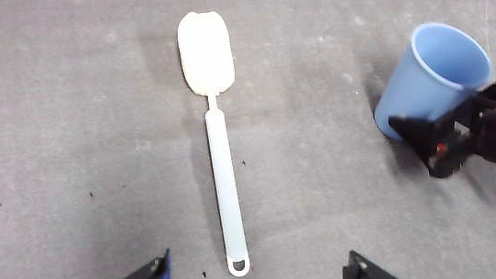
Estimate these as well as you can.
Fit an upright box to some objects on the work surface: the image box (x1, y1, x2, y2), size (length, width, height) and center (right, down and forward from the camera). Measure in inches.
1. white spatula: [178, 12, 250, 277]; [10.3, 2.0, 2.3]; [-0.9, -0.2, 16.0] in

